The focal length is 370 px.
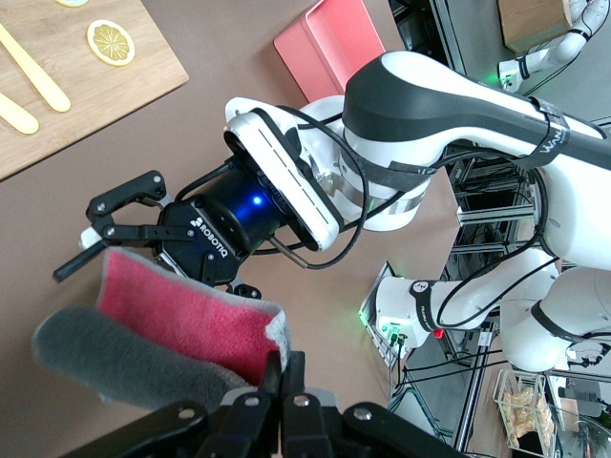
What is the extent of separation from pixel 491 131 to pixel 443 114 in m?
0.05

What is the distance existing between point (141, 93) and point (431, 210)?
3.415 ft

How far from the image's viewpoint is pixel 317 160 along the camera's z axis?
13.68 inches

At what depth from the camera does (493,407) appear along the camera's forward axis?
1.66 metres

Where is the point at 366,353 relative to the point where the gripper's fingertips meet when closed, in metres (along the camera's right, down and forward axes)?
(0.155, 0.240, 0.763)

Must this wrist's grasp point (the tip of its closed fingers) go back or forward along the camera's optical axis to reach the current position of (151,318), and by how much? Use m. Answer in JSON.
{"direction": "forward", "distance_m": 0.027}

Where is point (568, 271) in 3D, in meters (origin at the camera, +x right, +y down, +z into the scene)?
(0.484, 0.071, 0.683)

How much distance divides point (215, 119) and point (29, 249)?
1.140 feet

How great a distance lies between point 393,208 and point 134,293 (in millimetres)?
254

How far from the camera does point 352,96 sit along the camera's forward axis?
0.32 meters

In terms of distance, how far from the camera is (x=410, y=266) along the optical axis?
115.4cm

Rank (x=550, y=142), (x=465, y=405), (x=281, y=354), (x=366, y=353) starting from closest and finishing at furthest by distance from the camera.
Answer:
1. (x=281, y=354)
2. (x=550, y=142)
3. (x=366, y=353)
4. (x=465, y=405)

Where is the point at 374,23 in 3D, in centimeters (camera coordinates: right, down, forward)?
(20.3, -64.2, 112.3)

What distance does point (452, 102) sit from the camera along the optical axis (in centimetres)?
29.5

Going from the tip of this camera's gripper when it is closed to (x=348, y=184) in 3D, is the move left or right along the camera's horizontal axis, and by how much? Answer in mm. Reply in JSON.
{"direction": "right", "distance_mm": 50}

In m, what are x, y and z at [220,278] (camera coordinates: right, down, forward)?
(-0.075, 0.038, 0.312)

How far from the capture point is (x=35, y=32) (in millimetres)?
452

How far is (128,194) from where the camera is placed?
0.30m

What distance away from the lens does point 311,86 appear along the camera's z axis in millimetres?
806

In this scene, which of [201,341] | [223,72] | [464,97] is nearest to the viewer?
[201,341]

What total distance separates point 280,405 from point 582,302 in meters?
0.70

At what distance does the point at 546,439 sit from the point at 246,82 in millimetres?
1937

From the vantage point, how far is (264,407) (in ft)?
0.38

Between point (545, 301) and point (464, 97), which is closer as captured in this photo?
point (464, 97)

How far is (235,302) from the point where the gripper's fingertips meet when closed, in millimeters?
39

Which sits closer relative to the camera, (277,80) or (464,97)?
(464,97)
